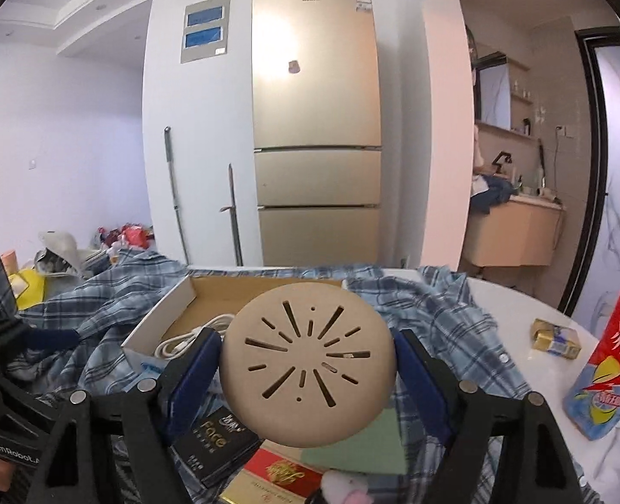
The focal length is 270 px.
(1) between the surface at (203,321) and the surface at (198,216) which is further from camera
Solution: The surface at (198,216).
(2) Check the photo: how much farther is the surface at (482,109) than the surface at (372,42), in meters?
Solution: Approximately 0.74 meters.
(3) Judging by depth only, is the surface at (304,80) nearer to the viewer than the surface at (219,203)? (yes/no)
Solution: Yes.
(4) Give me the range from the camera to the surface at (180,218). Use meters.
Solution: Approximately 1.66 meters.
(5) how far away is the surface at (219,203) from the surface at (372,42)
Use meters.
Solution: Approximately 1.29 meters.
